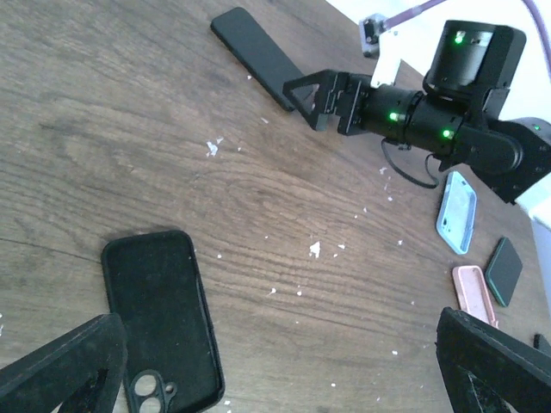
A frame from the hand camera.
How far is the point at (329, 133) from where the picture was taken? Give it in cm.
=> roughly 47.2 cm
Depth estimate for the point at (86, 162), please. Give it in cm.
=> roughly 28.7 cm
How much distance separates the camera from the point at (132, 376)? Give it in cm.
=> roughly 25.7 cm
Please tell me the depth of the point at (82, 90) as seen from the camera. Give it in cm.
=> roughly 30.3 cm
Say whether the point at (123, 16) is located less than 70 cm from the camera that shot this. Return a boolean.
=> true
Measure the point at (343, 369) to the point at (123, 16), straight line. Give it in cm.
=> roughly 44.5 cm
